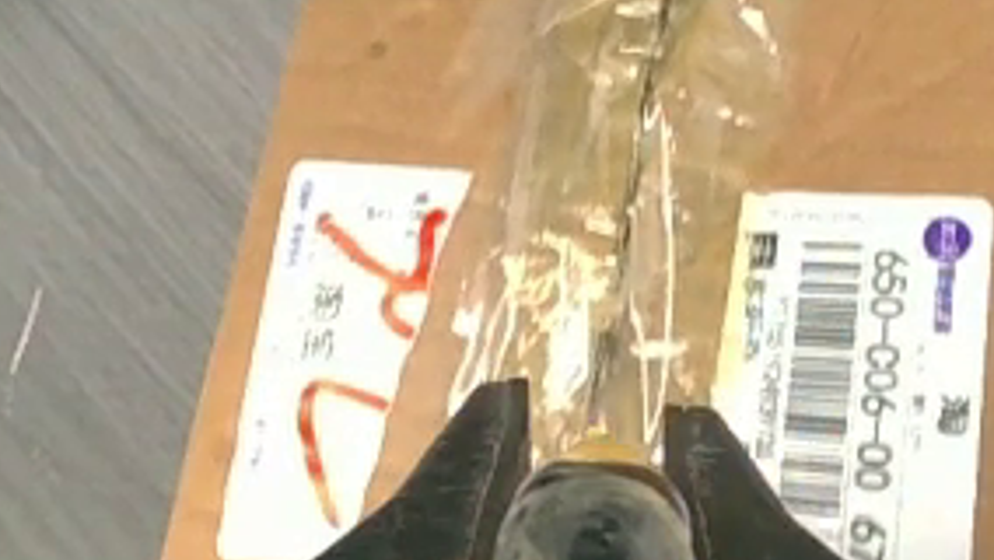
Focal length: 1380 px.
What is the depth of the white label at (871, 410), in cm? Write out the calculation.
Real size ≈ 4.4 cm
Edges: (714, 395), (983, 421)
Size in the image = √((983 - 714)² + (421 - 395)²) = 270 px
Depth = focal length · real size / size in the image = 1380 · 4.4 / 270 = 22.5 cm
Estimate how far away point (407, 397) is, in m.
0.244
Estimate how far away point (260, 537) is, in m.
0.241
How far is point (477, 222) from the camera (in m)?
0.251
